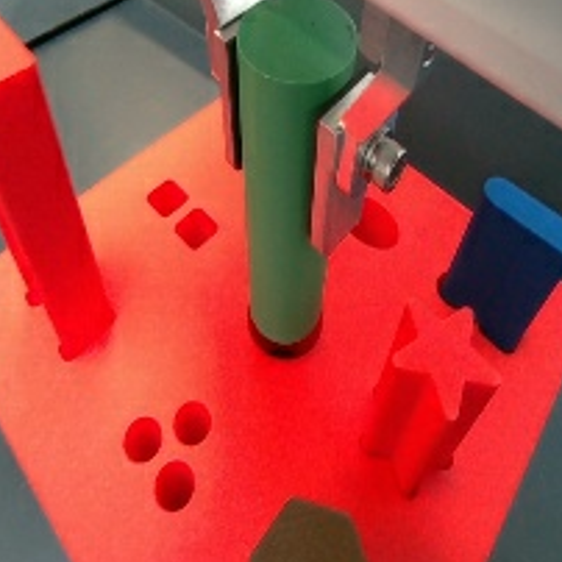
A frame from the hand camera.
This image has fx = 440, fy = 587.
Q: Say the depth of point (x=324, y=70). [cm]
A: 11.2 centimetres
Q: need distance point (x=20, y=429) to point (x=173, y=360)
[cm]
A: 6.3 centimetres
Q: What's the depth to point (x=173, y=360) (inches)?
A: 7.5 inches
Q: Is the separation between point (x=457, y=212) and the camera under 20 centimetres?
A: No
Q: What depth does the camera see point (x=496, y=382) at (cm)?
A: 13.9 centimetres
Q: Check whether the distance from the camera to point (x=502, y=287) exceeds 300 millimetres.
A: No
